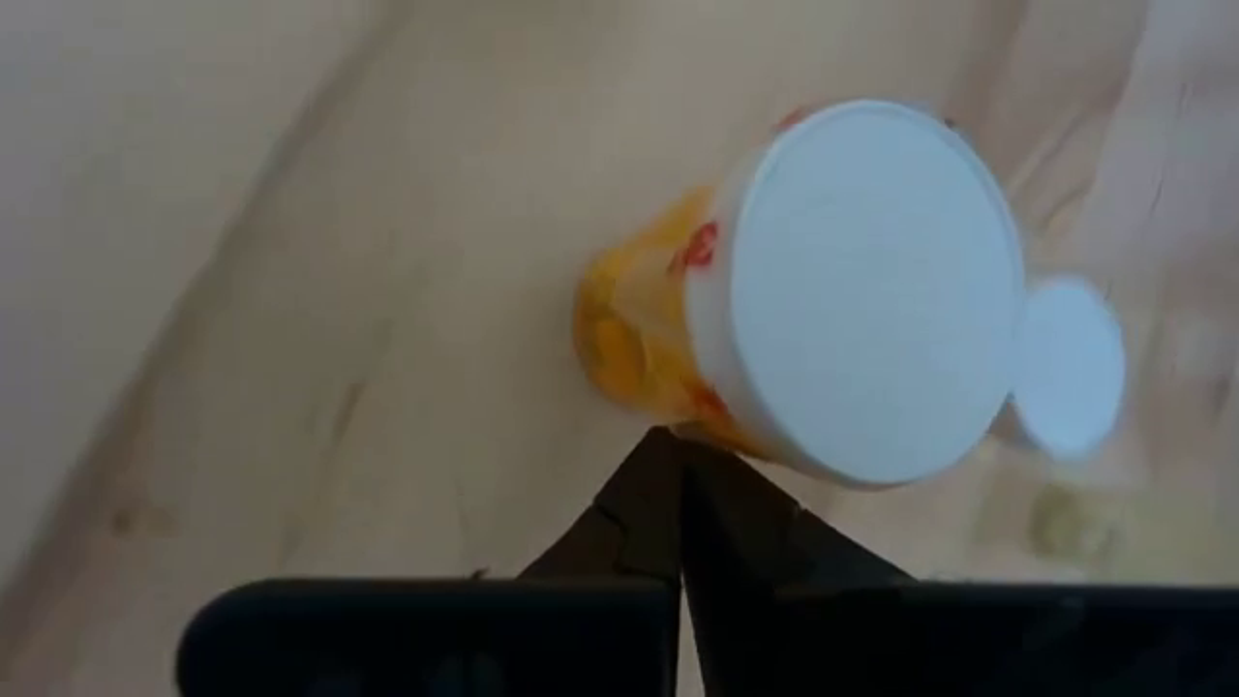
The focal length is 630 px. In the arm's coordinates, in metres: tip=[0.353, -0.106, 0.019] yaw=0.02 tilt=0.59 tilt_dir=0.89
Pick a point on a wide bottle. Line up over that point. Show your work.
Wide bottle: pixel (814, 301)
Where the gripper would land: (681, 464)
Offset right in the picture ≈ -0.008 m (measured in the arm's xy plane; from this camera angle, the point appears right of the landing spot)
Offset up in the picture ≈ 0.021 m
Picture right, in the arm's axes = (cos(yaw), sin(yaw)) = (cos(0.02), sin(0.02)) = (1.000, 0.020)
Picture up, in the arm's axes = (-sin(yaw), cos(yaw)) = (-0.020, 1.000)
Move = offset right × picture right + offset up × picture up = -0.008 × (1.000, 0.020) + 0.021 × (-0.020, 1.000) = (-0.008, 0.021) m
Goal = tip + move = (0.353, -0.106) + (-0.008, 0.021) = (0.345, -0.085) m
Distance to move = √((-0.008)² + 0.021²) = 0.022 m
Already lined up (within 0.02 m)? 0.022 ≥ 0.02, so no
